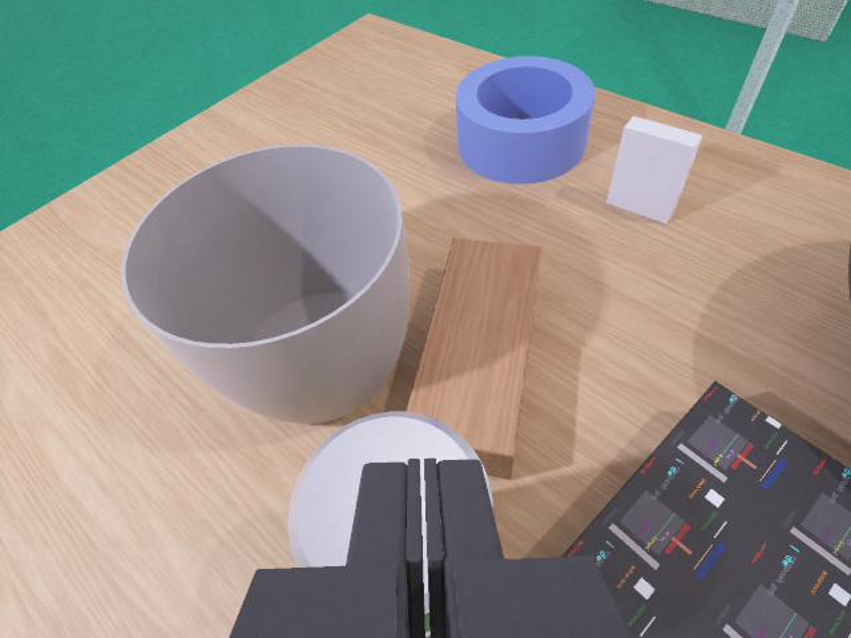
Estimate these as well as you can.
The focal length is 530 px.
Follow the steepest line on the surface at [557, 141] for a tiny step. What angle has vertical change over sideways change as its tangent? ~90°
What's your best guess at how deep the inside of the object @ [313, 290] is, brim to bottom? ~110 millimetres
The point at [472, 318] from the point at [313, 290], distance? ~125 millimetres
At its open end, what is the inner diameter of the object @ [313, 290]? ~133 millimetres
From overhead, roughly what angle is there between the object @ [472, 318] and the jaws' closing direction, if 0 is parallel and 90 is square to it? ~75°
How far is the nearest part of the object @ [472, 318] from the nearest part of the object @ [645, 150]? ~95 millimetres
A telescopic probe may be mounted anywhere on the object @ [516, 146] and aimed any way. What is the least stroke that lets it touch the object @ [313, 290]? ~140 millimetres
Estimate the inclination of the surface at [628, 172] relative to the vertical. ~0°
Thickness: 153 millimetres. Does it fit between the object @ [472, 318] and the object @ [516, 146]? no
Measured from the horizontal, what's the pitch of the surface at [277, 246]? ~79°
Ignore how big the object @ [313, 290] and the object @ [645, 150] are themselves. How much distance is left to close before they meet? ~177 millimetres
